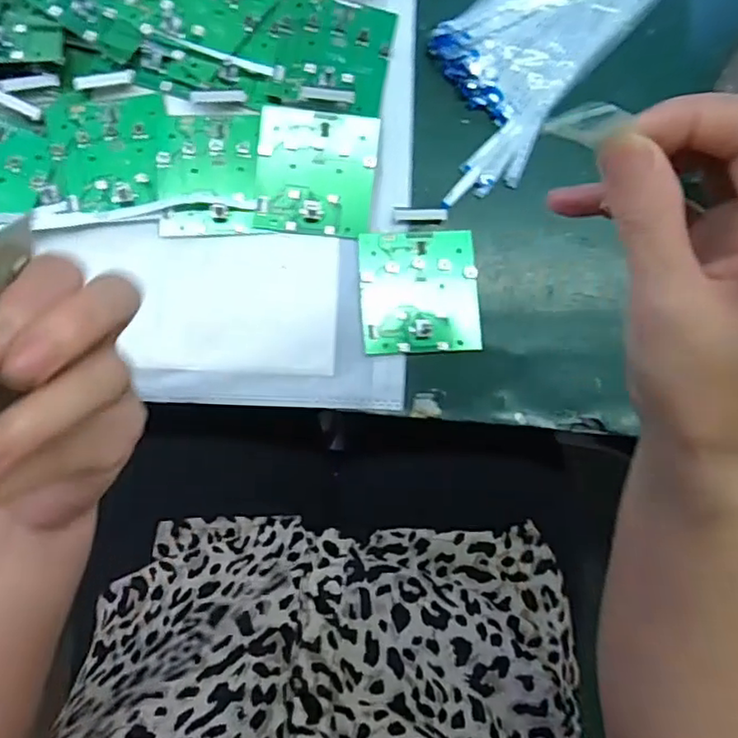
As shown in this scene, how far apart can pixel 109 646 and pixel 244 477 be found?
0.680 ft

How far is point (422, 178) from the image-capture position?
16.39 inches

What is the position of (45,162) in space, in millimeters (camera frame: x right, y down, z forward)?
(-206, -131, 382)

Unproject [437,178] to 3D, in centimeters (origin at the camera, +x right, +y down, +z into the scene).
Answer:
(4.5, -12.8, 41.8)

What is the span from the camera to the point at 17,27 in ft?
1.21

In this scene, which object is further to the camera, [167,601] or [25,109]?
[167,601]

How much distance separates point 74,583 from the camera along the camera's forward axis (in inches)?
10.79

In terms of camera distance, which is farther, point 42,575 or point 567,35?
point 567,35

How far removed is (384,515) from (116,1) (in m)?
0.45

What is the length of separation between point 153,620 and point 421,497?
246mm

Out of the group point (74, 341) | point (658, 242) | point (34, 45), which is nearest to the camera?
point (74, 341)

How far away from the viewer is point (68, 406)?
0.589ft

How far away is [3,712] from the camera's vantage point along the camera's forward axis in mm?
274

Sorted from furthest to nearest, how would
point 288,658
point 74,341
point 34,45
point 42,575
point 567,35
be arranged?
point 567,35, point 34,45, point 288,658, point 42,575, point 74,341

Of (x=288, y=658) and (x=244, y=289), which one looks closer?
(x=288, y=658)

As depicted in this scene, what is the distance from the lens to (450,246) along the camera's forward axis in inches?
16.38

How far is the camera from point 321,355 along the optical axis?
405 mm

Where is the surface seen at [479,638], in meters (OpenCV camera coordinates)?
(0.067, 0.165, 0.405)

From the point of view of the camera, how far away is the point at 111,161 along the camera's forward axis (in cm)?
39.1

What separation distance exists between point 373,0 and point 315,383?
26.4cm

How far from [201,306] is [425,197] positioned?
0.538 ft

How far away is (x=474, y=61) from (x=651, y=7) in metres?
0.14

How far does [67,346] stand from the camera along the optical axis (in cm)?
17.0
